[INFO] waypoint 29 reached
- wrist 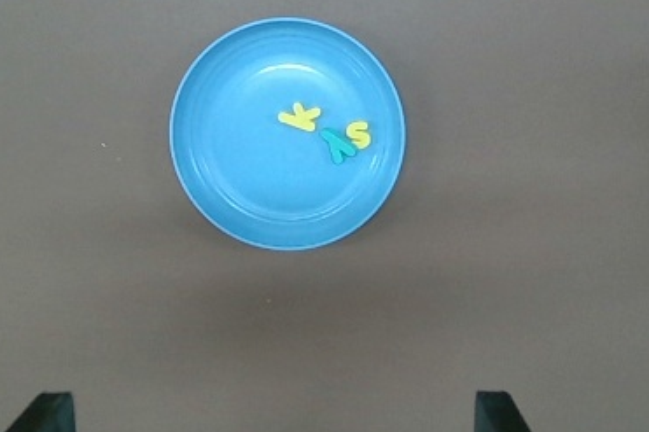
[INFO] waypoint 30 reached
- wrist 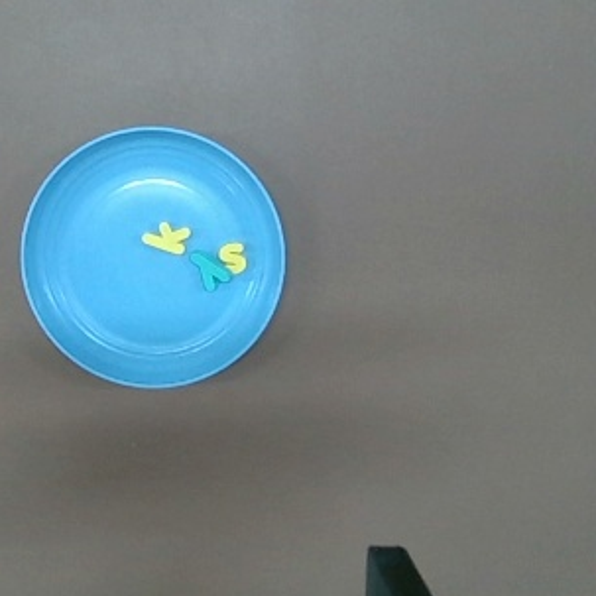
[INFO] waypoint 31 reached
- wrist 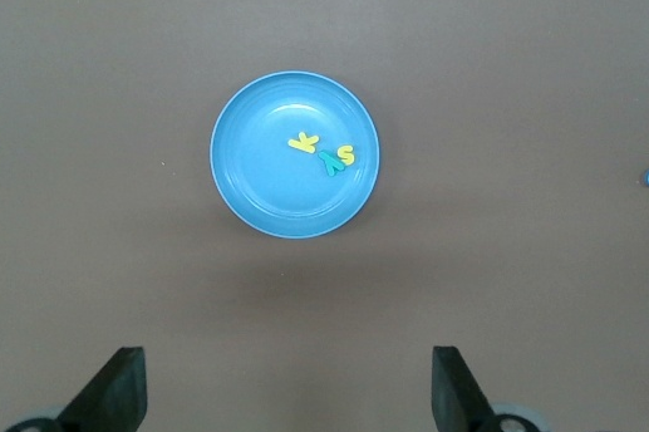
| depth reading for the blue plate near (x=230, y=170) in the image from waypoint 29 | 589 mm |
